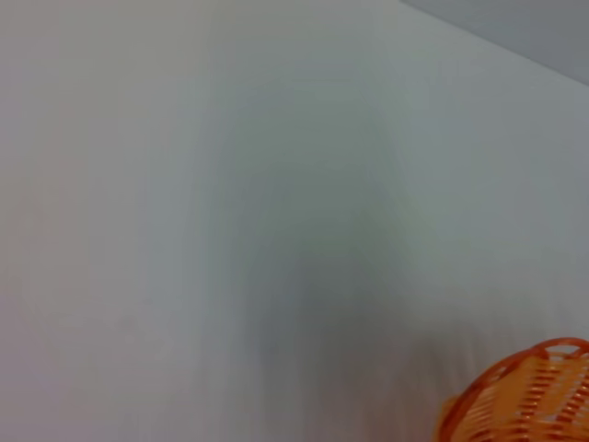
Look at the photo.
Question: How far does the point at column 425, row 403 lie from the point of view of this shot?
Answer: About 25.9 cm.

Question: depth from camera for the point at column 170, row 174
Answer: About 23.5 cm.

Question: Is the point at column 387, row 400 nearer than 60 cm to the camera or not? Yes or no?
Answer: Yes.

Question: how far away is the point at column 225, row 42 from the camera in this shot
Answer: About 28.1 cm.

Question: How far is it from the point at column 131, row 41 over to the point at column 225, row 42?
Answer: About 5.0 cm.

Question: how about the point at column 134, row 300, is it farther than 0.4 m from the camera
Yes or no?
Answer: No.

